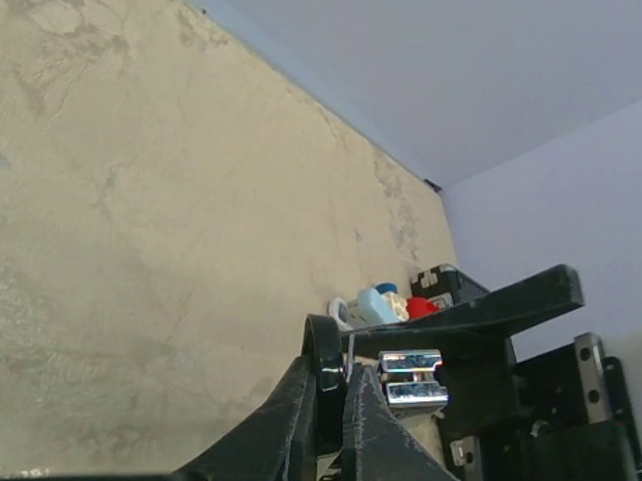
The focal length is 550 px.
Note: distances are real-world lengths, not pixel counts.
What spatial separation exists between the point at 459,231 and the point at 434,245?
15.2 cm

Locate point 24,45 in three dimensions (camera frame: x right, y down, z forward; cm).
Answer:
(-18.8, -12.4, 37.2)

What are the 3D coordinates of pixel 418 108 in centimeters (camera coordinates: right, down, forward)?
(14.4, -19.3, 80.5)

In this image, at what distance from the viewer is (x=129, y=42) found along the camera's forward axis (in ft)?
1.50

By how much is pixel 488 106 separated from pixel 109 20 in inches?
22.24

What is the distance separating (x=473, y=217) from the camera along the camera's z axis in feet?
3.25

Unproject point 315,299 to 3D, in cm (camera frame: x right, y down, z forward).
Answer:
(-0.5, 5.8, 53.2)

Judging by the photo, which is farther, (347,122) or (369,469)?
(347,122)

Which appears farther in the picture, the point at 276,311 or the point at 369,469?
the point at 276,311

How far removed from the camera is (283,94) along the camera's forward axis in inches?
25.03

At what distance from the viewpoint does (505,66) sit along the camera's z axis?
0.75 metres

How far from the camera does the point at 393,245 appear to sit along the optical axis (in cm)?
73.8

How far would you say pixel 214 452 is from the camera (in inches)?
3.29

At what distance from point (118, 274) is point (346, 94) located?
47.4 cm

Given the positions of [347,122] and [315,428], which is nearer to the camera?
[315,428]

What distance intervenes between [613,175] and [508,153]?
179 millimetres

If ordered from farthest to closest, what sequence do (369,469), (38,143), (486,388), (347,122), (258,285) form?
(347,122) > (258,285) > (38,143) > (486,388) > (369,469)

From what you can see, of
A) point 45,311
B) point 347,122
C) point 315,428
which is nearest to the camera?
point 315,428

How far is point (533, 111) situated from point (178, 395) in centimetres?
72.1

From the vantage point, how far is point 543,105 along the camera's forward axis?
840 millimetres

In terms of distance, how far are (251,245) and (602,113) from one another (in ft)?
2.29

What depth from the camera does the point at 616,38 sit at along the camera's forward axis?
0.73 meters

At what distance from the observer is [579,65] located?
0.77m
